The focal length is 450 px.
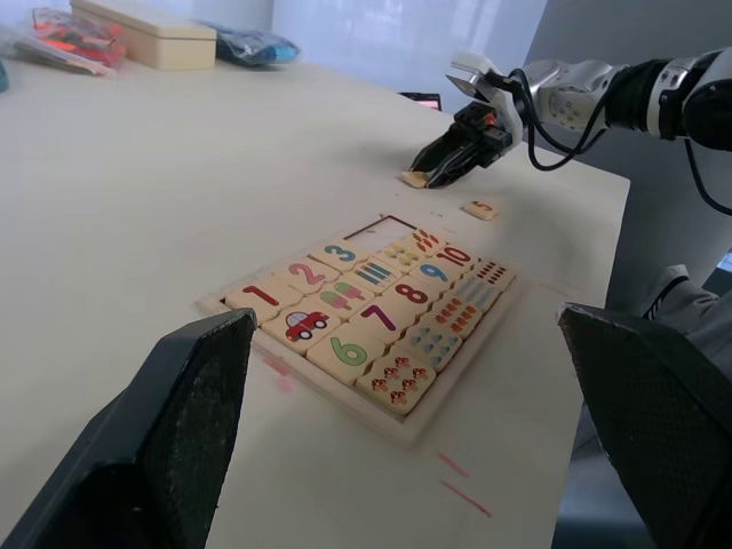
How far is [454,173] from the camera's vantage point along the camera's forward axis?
47.0 cm

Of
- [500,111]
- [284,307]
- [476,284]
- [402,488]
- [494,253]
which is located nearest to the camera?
[402,488]

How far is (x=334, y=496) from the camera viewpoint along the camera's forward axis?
16.2 cm

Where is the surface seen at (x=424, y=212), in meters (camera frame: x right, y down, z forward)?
(0.054, -0.055, 0.408)

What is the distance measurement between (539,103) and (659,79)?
107mm

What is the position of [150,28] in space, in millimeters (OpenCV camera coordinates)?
(-285, -325, 594)

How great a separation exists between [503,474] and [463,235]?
0.760 feet

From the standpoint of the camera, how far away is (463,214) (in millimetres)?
427

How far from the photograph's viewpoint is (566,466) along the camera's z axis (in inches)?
7.95

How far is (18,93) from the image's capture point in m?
0.42

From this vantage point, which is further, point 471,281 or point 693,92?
point 693,92

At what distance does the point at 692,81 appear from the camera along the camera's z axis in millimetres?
386

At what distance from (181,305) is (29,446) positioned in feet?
0.29

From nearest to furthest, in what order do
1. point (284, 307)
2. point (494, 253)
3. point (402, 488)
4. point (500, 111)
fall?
point (402, 488) < point (284, 307) < point (494, 253) < point (500, 111)

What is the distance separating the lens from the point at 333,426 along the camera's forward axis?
18.8 cm

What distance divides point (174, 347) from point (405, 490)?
0.430ft

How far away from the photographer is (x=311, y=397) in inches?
7.77

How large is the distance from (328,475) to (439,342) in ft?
0.34

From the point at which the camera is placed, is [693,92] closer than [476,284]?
No

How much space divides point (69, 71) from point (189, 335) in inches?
23.47

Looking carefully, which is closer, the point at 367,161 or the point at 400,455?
the point at 400,455

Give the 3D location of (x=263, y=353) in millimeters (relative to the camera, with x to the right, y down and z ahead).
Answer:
(-48, 38, 212)

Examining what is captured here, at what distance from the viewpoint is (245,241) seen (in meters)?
0.29
